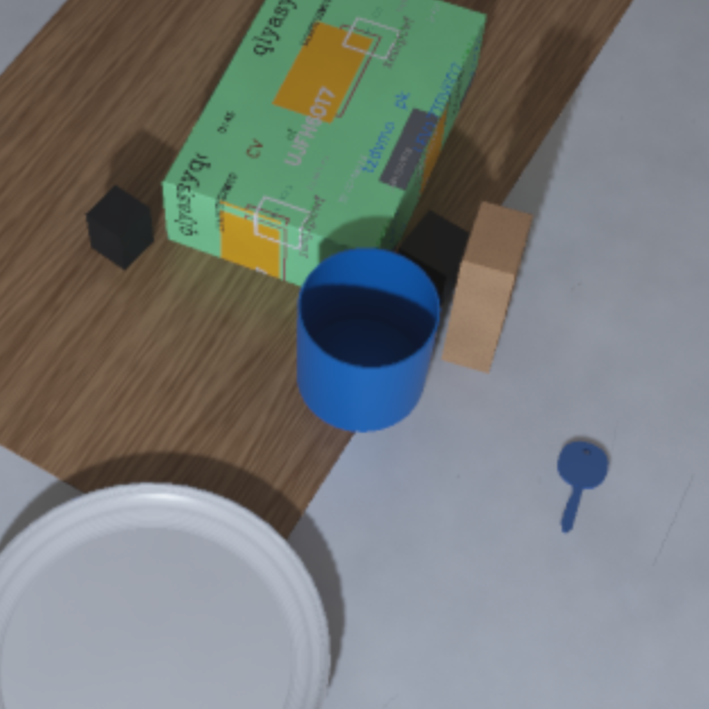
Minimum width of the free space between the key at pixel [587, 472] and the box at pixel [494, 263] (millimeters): 61
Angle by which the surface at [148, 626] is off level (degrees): 0
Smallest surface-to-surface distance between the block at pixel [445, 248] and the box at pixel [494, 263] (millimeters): 7
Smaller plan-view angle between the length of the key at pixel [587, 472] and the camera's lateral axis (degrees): 81
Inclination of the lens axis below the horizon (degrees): 60
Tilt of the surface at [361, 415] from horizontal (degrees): 89
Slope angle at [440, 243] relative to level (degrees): 0
